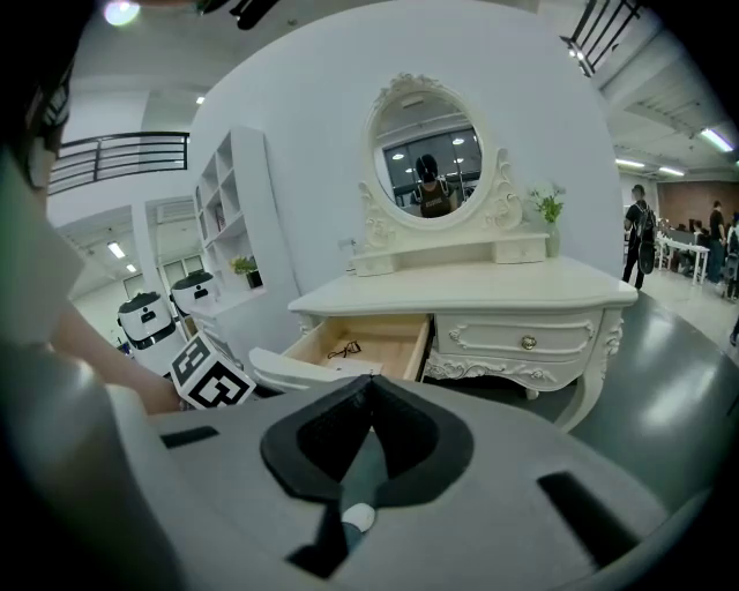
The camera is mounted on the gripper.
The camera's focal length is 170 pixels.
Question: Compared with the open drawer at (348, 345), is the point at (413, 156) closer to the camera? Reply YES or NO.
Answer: NO

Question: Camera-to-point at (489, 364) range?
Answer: 352 mm or so.

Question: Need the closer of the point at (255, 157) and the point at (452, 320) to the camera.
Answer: That would be the point at (452, 320).

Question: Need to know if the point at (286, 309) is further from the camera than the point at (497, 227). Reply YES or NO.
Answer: YES

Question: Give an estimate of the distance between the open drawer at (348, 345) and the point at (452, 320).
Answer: It's about 308 mm.

